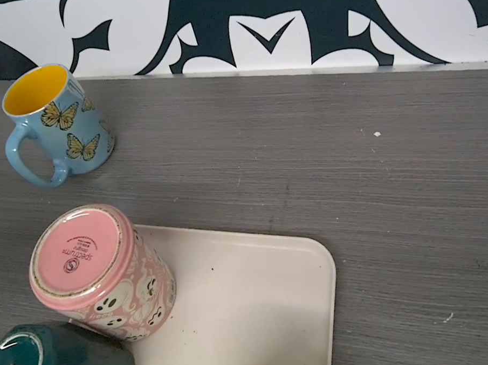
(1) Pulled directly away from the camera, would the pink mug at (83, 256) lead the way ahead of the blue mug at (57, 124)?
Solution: No
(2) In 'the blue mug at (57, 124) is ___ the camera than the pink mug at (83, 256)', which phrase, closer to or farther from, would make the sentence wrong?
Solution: Closer to
